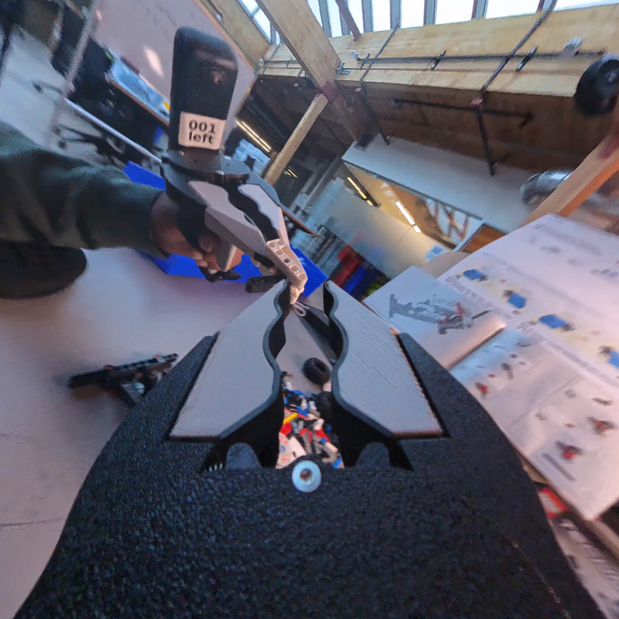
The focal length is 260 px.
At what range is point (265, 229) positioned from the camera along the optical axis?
0.690 ft

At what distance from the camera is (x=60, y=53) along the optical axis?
298.9cm

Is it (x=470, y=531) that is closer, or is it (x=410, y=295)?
(x=470, y=531)

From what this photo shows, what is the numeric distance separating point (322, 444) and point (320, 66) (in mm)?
6488

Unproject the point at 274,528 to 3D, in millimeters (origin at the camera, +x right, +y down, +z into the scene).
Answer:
(-6, 38, 45)

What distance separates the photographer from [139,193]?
26.7 centimetres

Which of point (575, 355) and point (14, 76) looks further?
point (14, 76)

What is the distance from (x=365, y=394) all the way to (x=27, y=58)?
6.267 meters

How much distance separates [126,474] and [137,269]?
1.436 feet

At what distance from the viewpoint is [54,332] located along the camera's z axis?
0.246 metres

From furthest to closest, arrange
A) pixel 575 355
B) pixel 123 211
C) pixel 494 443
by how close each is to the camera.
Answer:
1. pixel 575 355
2. pixel 123 211
3. pixel 494 443

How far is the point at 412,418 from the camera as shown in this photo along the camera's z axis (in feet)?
0.220

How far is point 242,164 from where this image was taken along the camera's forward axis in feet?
0.855

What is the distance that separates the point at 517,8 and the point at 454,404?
17.310 ft

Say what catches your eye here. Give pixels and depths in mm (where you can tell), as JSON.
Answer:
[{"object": "open instruction booklet", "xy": [535, 335], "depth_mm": 377}, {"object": "black part-built assembly", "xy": [123, 371], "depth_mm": 242}, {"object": "black tyre", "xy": [316, 370], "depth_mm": 470}, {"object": "white beam", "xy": [288, 260], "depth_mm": 174}, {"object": "black beam", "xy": [260, 284], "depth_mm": 164}, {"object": "blue bin", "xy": [187, 265]}]

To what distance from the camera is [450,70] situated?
10.907 ft

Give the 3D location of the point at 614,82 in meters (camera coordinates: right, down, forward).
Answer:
(2.269, -1.690, 1.935)

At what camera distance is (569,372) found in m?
0.329
